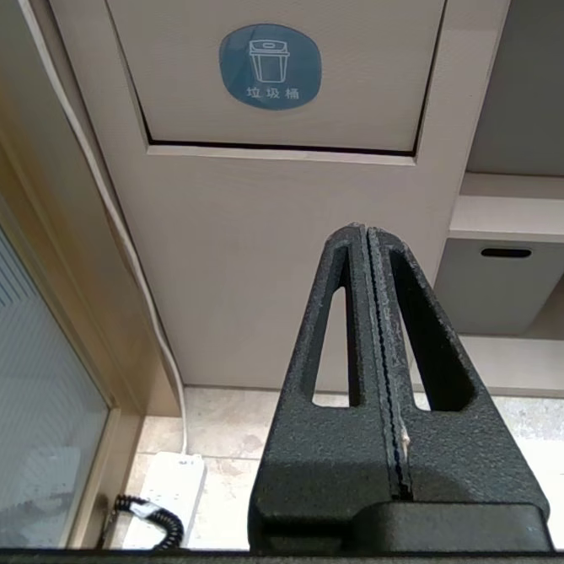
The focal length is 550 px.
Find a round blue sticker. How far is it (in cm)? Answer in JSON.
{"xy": [270, 56], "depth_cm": 53.1}
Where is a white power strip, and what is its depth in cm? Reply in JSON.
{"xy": [172, 486], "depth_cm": 90.2}
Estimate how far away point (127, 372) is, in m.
0.89
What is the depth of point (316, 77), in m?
0.55
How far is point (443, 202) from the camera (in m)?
0.65
